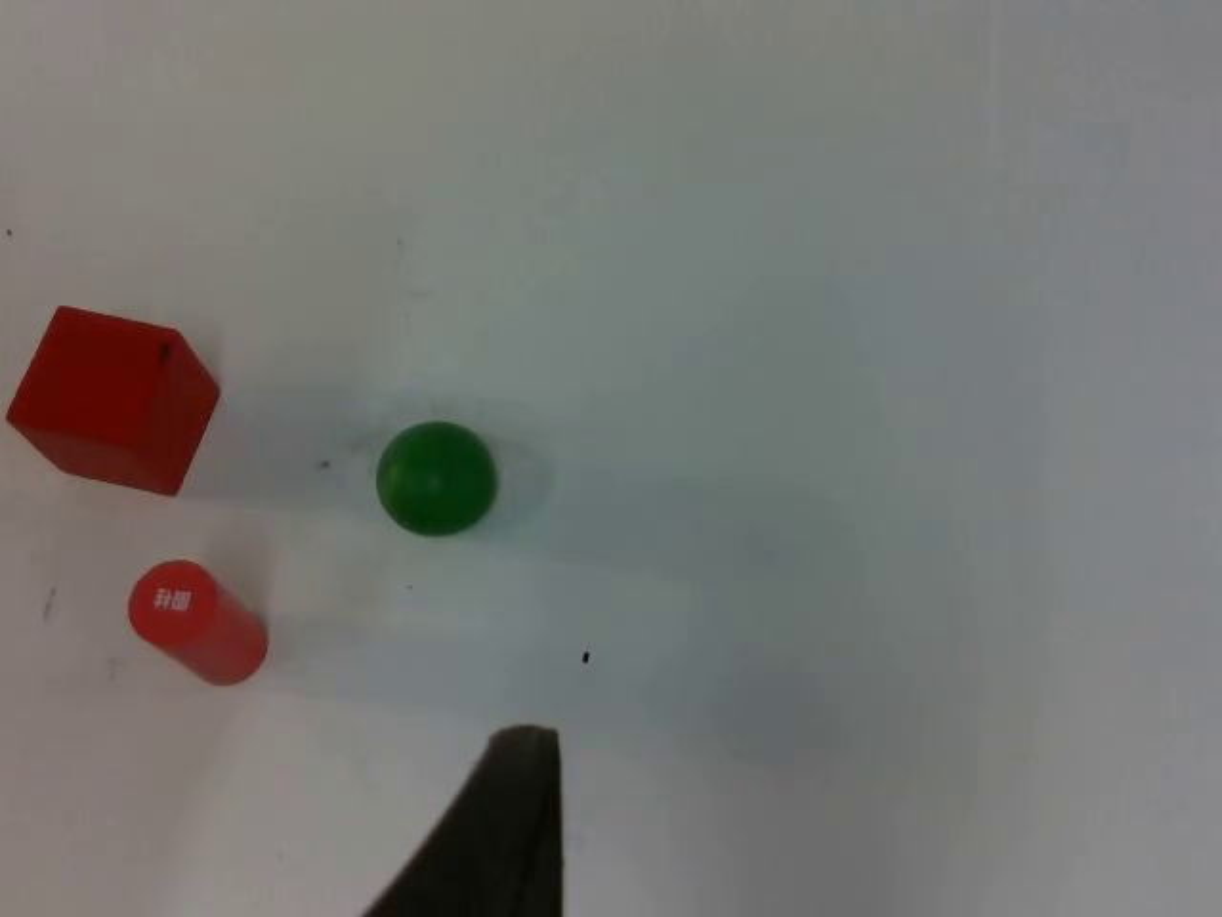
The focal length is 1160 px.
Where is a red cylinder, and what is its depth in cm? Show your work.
Location: (180, 610)
Edges: (175, 657), (222, 588)
Size in the image = sqrt((222 - 175)**2 + (657 - 588)**2) = 83 px
True size ~ 2.7 cm
Distance from the camera = focal length * true size / size in the image = 1160 * 2.7 / 83 = 37.7 cm
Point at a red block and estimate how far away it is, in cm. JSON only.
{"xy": [117, 396], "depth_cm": 42.1}
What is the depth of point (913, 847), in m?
0.402
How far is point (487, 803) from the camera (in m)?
0.097
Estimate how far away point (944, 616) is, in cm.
43.5
